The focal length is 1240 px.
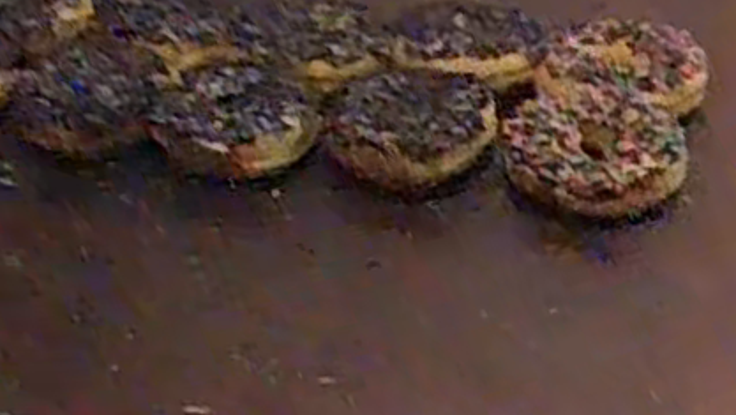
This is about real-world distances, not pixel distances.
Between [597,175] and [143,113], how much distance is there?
0.272 meters

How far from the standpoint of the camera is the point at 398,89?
2.495ft

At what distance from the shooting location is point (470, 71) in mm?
771

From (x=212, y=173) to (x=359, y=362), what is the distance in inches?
7.19

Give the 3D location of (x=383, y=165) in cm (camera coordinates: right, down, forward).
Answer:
(0.9, -2.4, 70.0)

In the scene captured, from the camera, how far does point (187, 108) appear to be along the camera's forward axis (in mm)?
748

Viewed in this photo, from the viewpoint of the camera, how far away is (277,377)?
0.828m

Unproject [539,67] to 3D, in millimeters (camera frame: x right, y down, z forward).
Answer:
(105, -86, 758)

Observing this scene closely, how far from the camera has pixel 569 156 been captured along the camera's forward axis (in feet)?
2.256

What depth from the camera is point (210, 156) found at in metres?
0.726

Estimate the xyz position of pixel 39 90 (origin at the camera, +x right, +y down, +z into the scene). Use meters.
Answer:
(-0.200, -0.071, 0.764)

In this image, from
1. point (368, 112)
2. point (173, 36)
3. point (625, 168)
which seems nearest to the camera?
point (625, 168)

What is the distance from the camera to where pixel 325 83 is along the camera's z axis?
0.780 metres

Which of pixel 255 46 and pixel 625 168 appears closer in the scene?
pixel 625 168

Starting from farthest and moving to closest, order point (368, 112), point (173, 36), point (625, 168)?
1. point (173, 36)
2. point (368, 112)
3. point (625, 168)

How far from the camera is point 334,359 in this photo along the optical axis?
32.81 inches

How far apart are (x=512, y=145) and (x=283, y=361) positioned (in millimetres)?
230

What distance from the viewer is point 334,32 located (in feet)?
2.584

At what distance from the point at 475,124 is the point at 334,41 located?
0.424 ft

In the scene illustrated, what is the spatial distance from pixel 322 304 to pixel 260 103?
14.9cm

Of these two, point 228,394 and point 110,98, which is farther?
point 228,394

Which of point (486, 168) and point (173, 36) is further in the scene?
point (173, 36)

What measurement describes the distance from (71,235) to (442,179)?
0.802ft
